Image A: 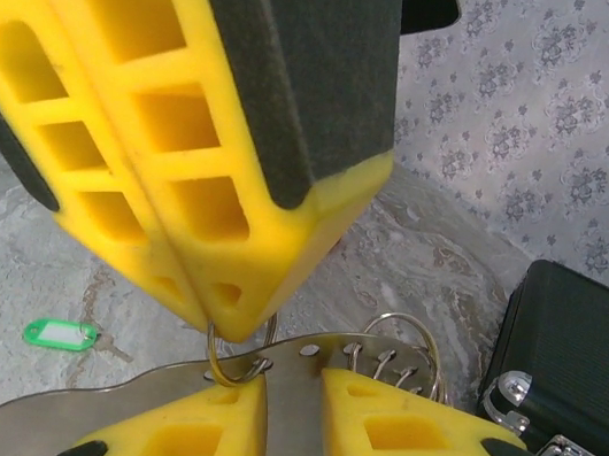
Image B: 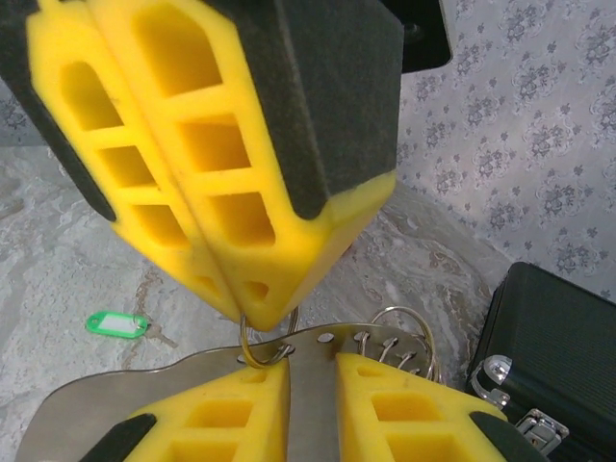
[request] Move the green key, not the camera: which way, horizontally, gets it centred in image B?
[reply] Right
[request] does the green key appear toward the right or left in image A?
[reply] Left
